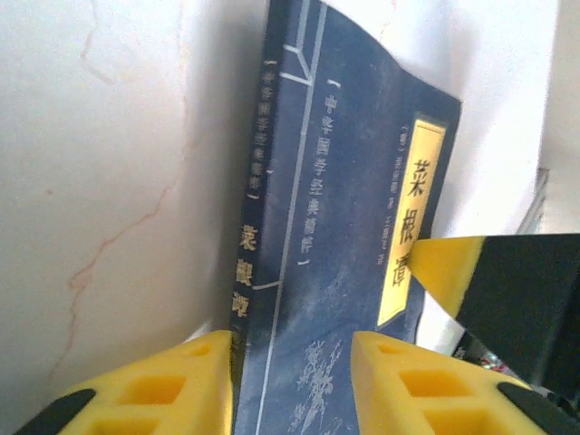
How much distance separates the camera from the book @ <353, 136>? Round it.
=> about 10 cm
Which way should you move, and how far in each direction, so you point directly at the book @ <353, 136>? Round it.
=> right 2 cm, up 5 cm
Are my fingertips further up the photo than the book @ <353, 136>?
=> no
